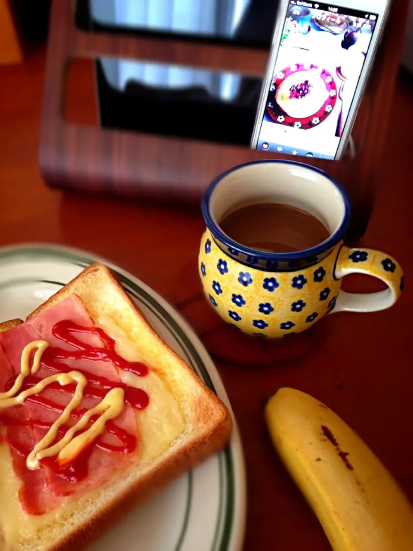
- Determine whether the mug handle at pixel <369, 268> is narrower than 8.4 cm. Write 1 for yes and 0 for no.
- 1
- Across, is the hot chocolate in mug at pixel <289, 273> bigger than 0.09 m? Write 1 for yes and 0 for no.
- 1
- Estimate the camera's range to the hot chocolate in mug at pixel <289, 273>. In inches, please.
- The depth is 16.9 in.
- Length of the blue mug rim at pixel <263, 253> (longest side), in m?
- That's around 0.080 m.
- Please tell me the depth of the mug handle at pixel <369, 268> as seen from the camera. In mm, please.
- 435 mm from the camera.
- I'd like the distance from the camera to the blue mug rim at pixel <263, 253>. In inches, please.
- 16.4 in or so.
